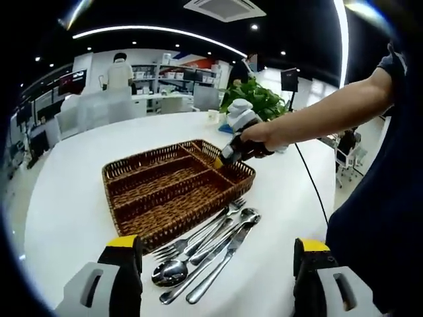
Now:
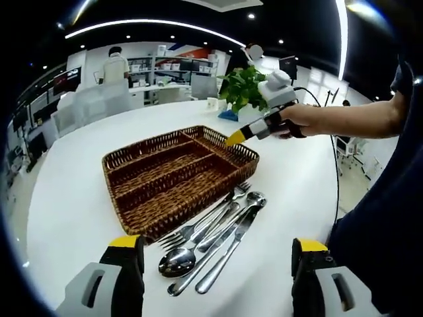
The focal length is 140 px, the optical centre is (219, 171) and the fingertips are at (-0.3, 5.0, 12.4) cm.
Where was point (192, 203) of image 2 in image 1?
[187, 218]
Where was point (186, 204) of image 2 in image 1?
[181, 219]
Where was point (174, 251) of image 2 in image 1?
[168, 262]
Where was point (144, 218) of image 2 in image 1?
[140, 229]
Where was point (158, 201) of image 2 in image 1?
[154, 213]
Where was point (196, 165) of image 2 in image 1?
[193, 180]
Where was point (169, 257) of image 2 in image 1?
[163, 268]
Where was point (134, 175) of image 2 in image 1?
[133, 186]
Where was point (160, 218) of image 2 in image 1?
[155, 231]
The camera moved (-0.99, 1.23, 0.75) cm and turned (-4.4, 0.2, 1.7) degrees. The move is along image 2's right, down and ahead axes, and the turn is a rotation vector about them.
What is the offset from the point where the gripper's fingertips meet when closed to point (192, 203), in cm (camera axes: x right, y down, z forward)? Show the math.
Same point in image 1: (187, 218)
Lens distortion: small
Without the rotation = (187, 218) rotated by (4.4, -0.2, -1.7) degrees = (188, 207)
Disparity in x = 188 - 192 = -4 px, too small to triangulate
Estimated depth ≈ 22.0 cm
Right of the camera ≈ -4.3 cm
Down from the camera ≈ 5.3 cm
From the fingertips = (right, down, depth) - fingertips = (-4.3, 5.3, 22.0) - (-0.3, 5.0, 12.4) = (-4.0, 0.3, 9.6) cm
If I closed now, would that point be between the fingertips? no
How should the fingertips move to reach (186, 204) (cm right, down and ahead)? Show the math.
Same point in image 1: (181, 219)
Lens distortion: small
Without the rotation = (181, 219) rotated by (4.4, -0.2, -1.7) degrees = (183, 208)
Disparity in y = 208 - 204 = 4 px, too small to triangulate
Estimated depth ≈ 20.9 cm
Right of the camera ≈ -5.1 cm
Down from the camera ≈ 5.2 cm
From the fingertips = (right, down, depth) - fingertips = (-5.1, 5.2, 20.9) - (-0.3, 5.0, 12.4) = (-4.8, 0.2, 8.5) cm
If I closed now, would that point be between the fingertips? no
